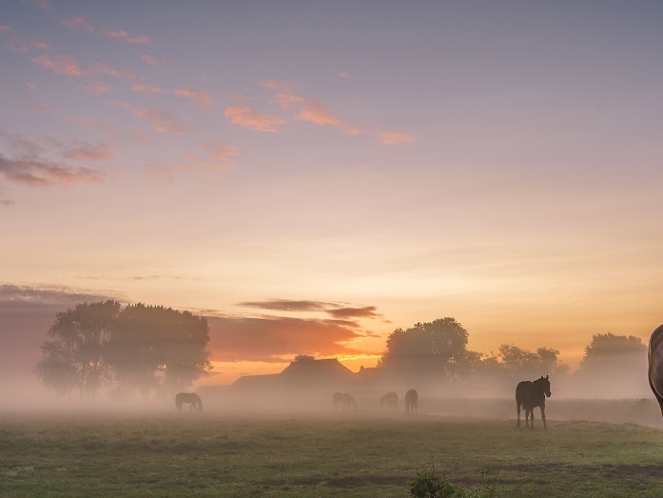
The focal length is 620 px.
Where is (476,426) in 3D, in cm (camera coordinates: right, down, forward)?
(910, 1111, 3773)

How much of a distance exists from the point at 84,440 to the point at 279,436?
351 inches

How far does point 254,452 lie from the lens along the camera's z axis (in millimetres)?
25059

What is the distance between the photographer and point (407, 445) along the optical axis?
2585 centimetres

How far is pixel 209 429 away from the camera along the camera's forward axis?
37376mm

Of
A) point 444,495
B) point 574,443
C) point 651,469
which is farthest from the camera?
point 574,443

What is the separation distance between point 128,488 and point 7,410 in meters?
76.9

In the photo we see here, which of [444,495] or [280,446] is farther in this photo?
[280,446]

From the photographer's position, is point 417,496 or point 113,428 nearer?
point 417,496

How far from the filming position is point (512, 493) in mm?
12994

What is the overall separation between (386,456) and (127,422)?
101 ft

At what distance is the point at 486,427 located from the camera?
36.4 m

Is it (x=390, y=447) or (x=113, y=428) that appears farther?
(x=113, y=428)

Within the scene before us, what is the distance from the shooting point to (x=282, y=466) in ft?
66.4

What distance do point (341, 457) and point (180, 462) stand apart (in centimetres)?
578

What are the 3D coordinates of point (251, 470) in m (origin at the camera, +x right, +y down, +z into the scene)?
(-2.44, 6.93, 19.40)

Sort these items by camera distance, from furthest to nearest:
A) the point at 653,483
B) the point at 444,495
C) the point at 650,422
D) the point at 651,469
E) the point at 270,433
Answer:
the point at 650,422, the point at 270,433, the point at 651,469, the point at 653,483, the point at 444,495

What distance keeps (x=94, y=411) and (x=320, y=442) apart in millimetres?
53143

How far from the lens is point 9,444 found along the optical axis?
1107 inches

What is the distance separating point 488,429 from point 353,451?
42.2 ft

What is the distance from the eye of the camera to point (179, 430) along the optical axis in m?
35.6

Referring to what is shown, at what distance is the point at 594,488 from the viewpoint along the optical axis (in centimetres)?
1341

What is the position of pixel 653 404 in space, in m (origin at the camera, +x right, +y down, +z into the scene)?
(34.23, 16.48, 62.21)
